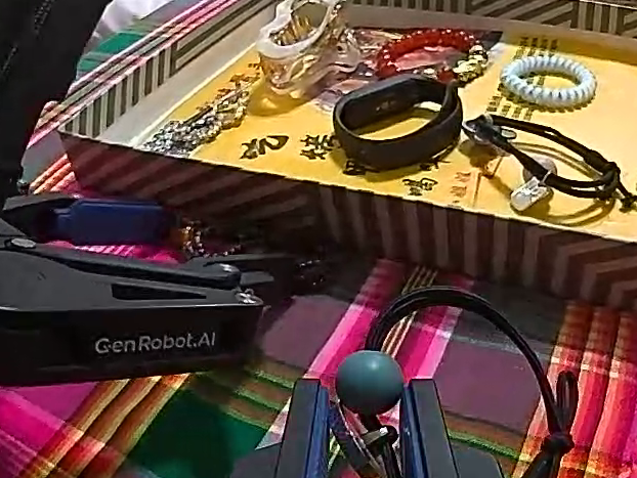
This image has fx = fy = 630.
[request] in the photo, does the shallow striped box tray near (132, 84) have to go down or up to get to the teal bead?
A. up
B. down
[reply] B
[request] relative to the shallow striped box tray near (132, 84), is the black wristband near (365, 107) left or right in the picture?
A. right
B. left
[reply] A
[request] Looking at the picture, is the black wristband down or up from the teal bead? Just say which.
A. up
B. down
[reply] A
